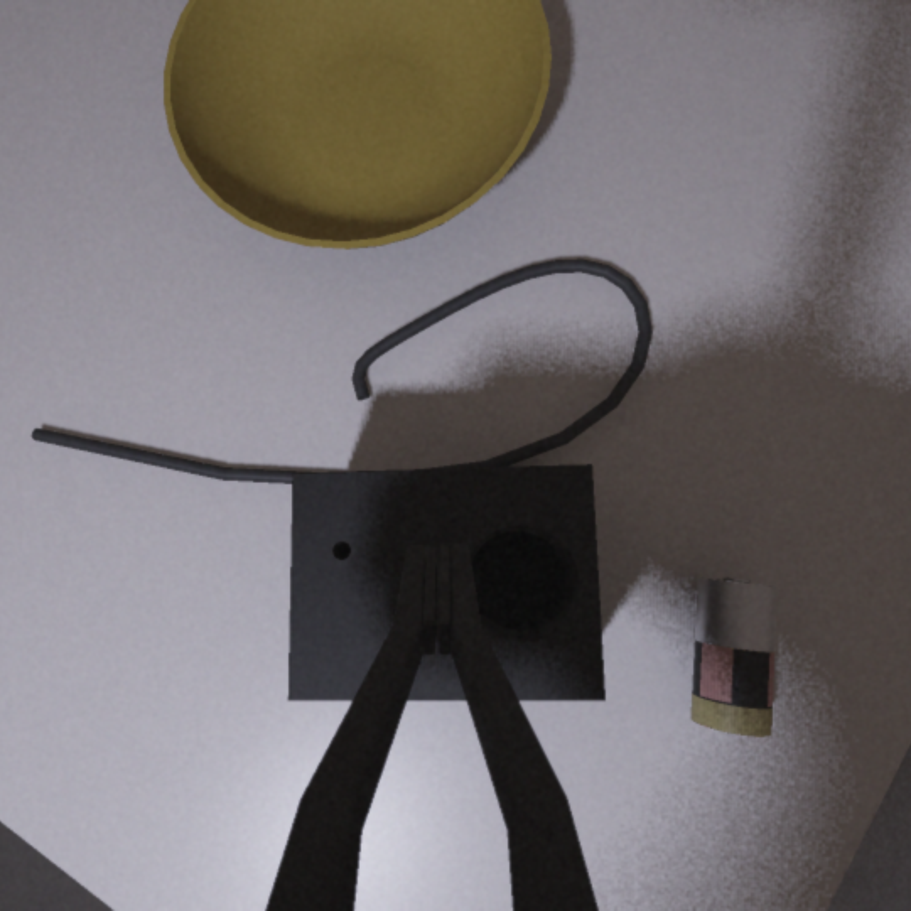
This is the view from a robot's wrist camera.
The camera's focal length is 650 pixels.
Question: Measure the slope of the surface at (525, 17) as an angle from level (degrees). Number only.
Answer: 62

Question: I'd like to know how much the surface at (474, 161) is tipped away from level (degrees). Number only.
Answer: 37

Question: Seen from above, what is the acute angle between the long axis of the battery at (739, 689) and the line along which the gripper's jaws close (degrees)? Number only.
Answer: 83

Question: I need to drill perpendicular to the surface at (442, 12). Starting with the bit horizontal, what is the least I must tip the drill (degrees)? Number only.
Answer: 54

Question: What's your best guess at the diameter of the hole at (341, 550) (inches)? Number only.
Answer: 0.2

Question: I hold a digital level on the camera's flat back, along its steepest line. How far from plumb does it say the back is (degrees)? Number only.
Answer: 80

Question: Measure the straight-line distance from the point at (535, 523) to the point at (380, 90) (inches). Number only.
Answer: 8.4

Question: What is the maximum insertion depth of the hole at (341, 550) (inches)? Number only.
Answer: 0.3

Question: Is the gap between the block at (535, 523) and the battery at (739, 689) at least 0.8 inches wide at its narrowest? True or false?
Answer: true

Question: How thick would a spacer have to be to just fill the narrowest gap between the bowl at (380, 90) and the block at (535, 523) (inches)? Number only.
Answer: 3.5

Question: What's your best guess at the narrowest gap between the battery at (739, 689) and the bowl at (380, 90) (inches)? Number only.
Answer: 6.3

